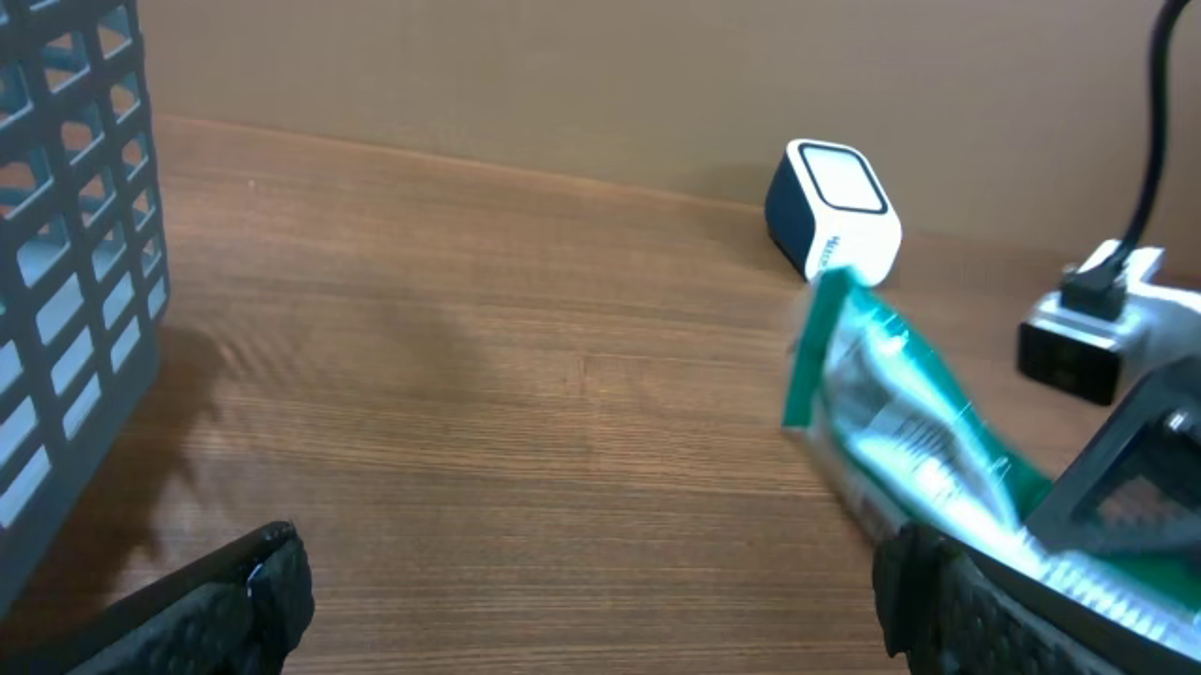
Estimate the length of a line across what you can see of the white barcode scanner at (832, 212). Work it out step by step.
True size ~ 11.3 cm
Edges: (765, 208), (895, 216)
Size in pixels = sqrt((895 - 765)**2 + (216 - 208)**2) = 130 px
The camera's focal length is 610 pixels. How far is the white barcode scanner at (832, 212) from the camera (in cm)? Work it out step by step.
Depth = focal length * true size / size in pixels = 610 * 11.3 / 130 = 53.0 cm
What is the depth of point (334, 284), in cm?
39.6
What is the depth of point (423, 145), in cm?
58.0
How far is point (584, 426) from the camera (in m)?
0.34
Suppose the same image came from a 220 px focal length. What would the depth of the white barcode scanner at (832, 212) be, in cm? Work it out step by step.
Depth = focal length * true size / size in pixels = 220 * 11.3 / 130 = 19.1 cm
